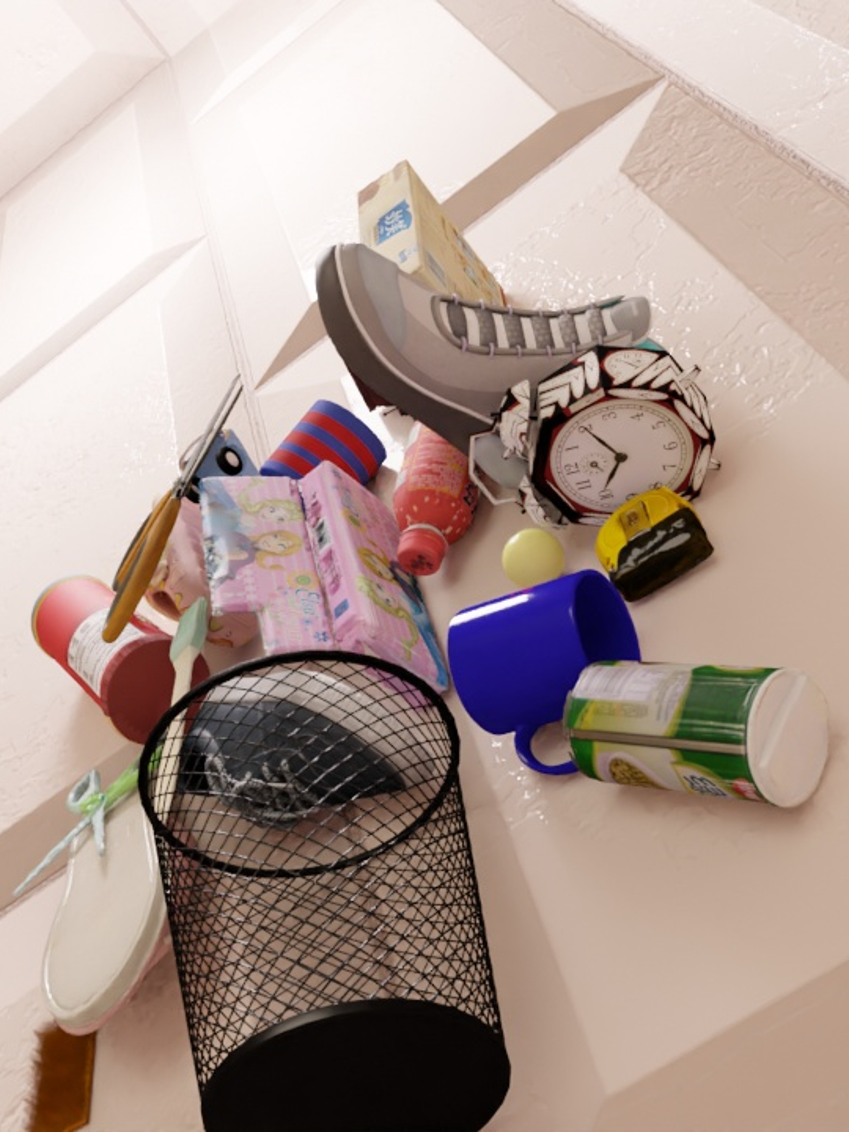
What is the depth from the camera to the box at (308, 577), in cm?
99.8
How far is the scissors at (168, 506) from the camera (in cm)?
108.0
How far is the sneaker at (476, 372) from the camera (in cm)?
94.1
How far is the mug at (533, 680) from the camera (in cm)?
83.4
